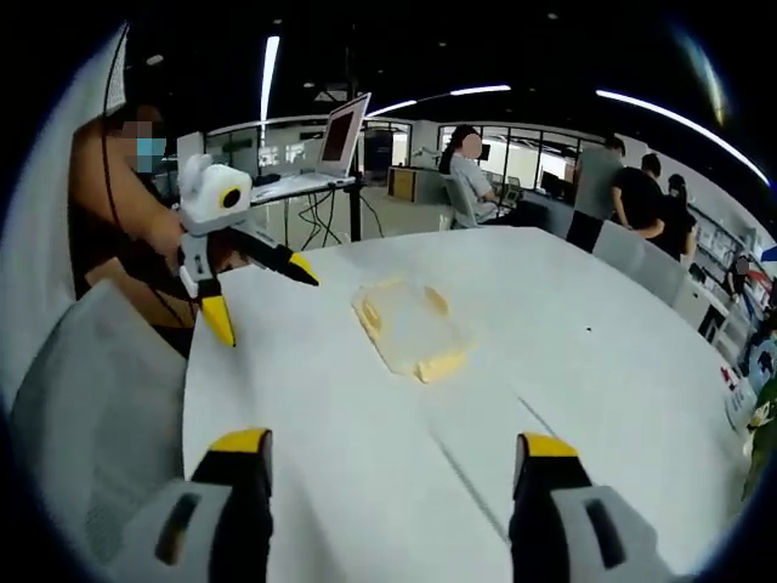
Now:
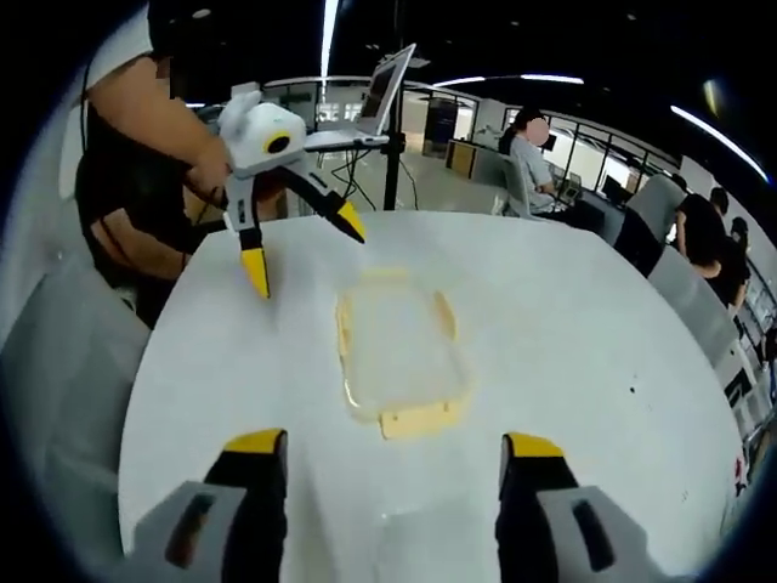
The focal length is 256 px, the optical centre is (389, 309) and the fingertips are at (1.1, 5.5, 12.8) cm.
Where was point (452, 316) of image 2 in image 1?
[443, 300]
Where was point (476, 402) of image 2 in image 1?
[477, 351]
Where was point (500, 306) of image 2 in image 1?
[474, 292]
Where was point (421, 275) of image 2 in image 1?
[408, 280]
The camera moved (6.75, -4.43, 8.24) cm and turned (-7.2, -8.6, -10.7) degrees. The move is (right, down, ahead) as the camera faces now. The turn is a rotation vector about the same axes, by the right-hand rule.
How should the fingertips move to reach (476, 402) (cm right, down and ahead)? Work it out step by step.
In image 1: (477, 351)
Lens distortion: too large to triangulate
Depth ≈ 20.2 cm
Right of the camera ≈ 7.5 cm
Down from the camera ≈ 8.0 cm
Offset = (right, down, depth) − fingertips = (7.5, 8.0, 20.2) − (1.1, 5.5, 12.8) = (6.4, 2.5, 7.4) cm
If I closed now, would that point be between the fingertips? no
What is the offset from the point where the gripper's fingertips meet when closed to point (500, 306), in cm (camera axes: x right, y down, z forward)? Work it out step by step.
In image 1: (474, 292)
Lens distortion: small
With the camera's turn undone = (474, 292) rotated by (7.2, 8.6, 10.7) degrees = (526, 278)
Disparity in y = 278 − 306 = -28 px
Pixels from centre = 278 − 309 = -31 px
Depth = (focal length × move down − pixels from centre × move ahead) / disparity = (256 × (-4.43) − (-31) × 8.24) / (-28) = (-1134.08 − (-255.44)) / (-28) = -878.64 / (-28) = 31.4 cm
Right of the camera ≈ 14.6 cm
Down from the camera ≈ -0.4 cm
Offset = (right, down, depth) − fingertips = (14.6, -0.4, 31.4) − (1.1, 5.5, 12.8) = (13.5, -5.9, 18.6) cm
If I closed now, would that point be between the fingertips? no
